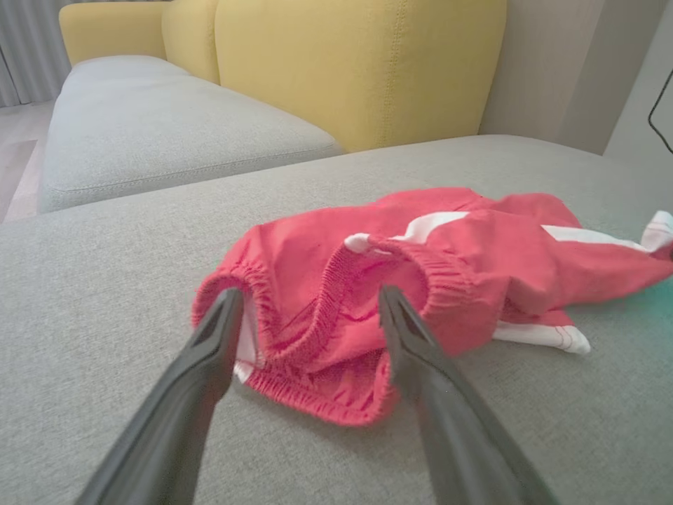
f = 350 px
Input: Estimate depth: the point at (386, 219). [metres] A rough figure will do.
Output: Approximately 0.25 metres.
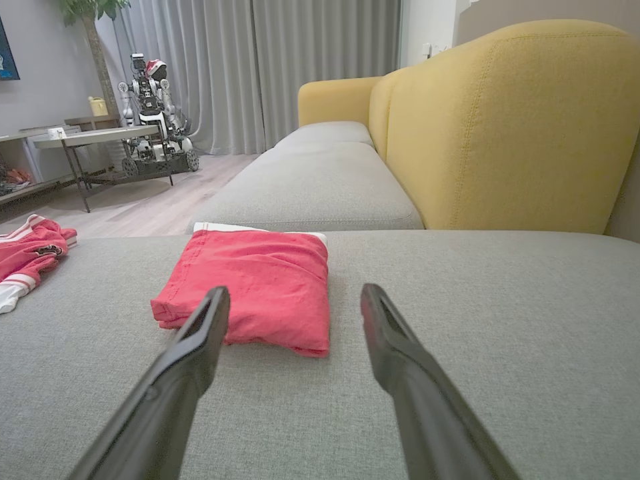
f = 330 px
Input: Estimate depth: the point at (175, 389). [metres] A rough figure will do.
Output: Approximately 0.07 metres.
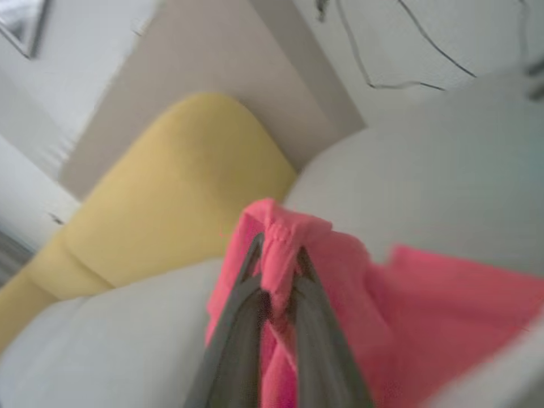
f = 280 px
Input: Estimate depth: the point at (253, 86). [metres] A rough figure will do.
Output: Approximately 0.76 metres.
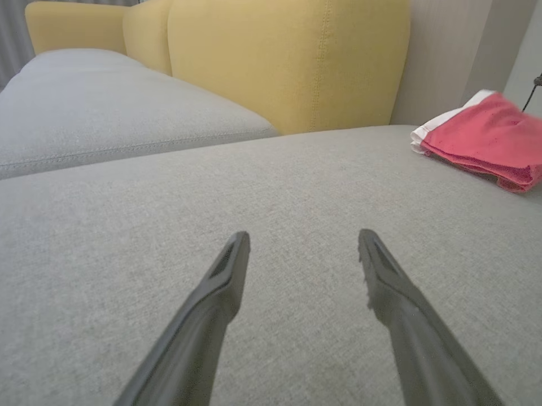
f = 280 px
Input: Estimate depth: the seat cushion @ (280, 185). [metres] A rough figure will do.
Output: Approximately 0.26 metres.
